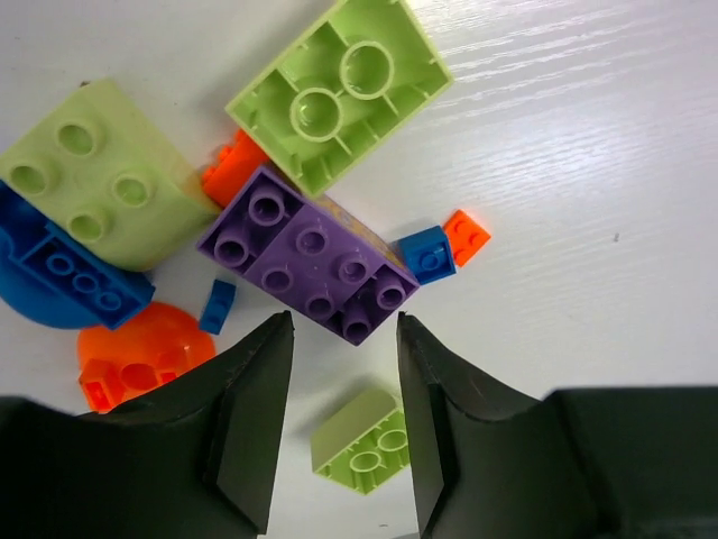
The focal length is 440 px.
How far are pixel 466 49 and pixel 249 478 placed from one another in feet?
0.413

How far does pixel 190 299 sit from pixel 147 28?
0.083 metres

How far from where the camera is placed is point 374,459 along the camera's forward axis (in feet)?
0.603

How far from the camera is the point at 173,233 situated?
0.400 feet

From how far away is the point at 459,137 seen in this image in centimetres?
13.8

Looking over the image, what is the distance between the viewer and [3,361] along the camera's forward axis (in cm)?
15.5

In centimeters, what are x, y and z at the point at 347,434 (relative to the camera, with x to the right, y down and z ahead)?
(-0.6, 6.6, 17.6)

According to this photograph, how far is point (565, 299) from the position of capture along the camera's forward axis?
0.180 meters

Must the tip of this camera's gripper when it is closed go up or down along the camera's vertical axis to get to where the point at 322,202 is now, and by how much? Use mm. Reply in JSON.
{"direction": "up", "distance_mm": 38}

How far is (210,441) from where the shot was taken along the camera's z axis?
74 mm

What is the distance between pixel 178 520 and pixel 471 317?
0.133m

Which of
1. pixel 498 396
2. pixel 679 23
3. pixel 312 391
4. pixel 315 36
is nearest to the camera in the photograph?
pixel 498 396

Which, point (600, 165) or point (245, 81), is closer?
point (245, 81)

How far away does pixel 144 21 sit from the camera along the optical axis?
0.362ft

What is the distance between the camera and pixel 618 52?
132mm

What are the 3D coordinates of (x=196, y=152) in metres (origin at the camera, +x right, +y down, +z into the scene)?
(-0.049, -0.034, 0.128)

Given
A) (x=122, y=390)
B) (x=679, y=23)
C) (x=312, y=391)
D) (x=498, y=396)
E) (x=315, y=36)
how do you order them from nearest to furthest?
(x=498, y=396) → (x=315, y=36) → (x=679, y=23) → (x=122, y=390) → (x=312, y=391)

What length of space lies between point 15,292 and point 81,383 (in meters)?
0.035

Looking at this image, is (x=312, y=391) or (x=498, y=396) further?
(x=312, y=391)

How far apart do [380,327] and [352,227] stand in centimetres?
5.3

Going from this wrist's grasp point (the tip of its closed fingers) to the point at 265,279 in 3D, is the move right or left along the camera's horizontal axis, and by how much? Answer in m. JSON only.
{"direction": "left", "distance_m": 0.022}

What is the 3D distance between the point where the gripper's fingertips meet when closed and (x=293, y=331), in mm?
20

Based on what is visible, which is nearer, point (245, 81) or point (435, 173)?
point (245, 81)

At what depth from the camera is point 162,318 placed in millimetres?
150

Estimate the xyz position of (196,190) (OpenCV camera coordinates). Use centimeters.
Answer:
(-4.7, -2.3, 12.4)

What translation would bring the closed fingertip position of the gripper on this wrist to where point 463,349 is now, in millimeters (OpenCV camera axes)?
(49, 15, 36)

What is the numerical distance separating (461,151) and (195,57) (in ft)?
0.269
